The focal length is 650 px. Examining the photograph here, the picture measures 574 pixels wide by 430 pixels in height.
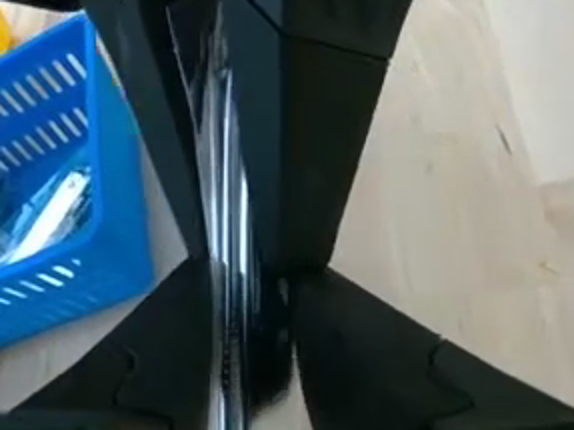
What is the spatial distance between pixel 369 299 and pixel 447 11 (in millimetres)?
200

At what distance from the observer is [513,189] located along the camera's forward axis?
8.41 inches

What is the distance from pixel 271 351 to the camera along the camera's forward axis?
0.099m

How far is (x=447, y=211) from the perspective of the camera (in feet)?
0.714

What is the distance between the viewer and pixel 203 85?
0.369 feet

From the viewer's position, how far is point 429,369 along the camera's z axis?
0.071 metres

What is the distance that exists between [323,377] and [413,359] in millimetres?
20

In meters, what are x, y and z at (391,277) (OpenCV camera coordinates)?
(0.032, 0.019, 0.213)

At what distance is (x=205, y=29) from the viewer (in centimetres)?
11.7

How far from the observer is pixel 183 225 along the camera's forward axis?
11.0cm

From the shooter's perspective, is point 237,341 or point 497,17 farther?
point 497,17

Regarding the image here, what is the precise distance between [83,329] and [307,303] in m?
0.176

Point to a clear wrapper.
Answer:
(223, 215)

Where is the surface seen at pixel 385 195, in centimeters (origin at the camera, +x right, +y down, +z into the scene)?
(3.2, -0.7, 22.8)

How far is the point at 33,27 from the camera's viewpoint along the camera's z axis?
36.8 cm

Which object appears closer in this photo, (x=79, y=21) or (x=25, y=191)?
(x=79, y=21)

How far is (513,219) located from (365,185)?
0.162ft

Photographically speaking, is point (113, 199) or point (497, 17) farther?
point (497, 17)
